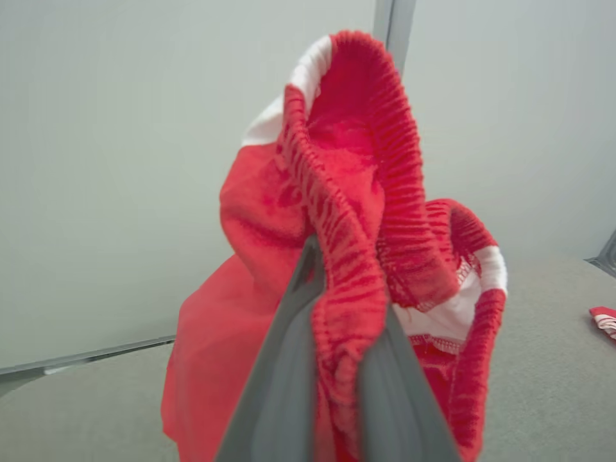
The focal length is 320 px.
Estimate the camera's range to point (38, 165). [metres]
0.54m
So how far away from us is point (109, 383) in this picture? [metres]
0.44m
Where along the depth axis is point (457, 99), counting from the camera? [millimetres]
631mm
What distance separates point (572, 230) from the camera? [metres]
0.98m
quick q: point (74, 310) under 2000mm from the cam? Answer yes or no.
Yes
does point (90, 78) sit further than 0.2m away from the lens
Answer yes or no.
Yes
